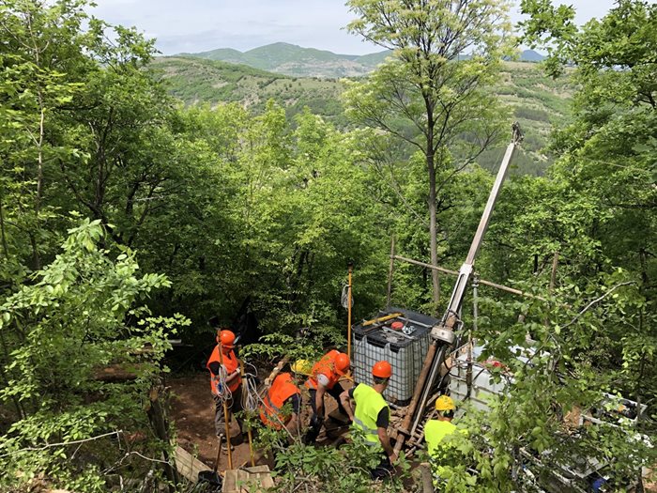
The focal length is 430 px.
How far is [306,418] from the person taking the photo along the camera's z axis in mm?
6895

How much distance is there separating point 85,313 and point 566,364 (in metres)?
3.64

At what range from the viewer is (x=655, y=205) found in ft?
26.1

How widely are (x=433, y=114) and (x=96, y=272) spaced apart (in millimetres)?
12062

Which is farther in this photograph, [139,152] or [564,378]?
[139,152]

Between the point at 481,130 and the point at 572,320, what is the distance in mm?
13007

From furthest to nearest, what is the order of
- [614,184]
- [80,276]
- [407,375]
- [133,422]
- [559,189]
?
1. [559,189]
2. [614,184]
3. [407,375]
4. [133,422]
5. [80,276]

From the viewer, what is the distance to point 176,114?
13039 millimetres

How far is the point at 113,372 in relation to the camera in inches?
227

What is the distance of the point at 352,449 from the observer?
370 centimetres

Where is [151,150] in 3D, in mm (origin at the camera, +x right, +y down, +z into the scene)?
(-3816, -2065, 9359)

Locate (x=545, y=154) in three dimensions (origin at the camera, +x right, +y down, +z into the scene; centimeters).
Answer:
(781, -330, 1559)

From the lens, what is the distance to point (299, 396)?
628cm

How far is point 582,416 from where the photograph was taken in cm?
335

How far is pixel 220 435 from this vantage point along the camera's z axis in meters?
6.98

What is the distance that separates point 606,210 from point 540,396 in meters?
11.5

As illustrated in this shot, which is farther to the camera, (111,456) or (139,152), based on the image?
(139,152)

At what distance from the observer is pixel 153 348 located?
15.1 ft

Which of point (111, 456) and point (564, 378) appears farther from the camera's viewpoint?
point (111, 456)

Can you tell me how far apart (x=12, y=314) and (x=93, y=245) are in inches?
39.3

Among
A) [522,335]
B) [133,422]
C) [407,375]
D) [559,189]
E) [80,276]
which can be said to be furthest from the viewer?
[559,189]

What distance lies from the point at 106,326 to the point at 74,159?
5.73m

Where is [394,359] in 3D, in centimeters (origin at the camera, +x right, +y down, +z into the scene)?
(120, 205, 789)
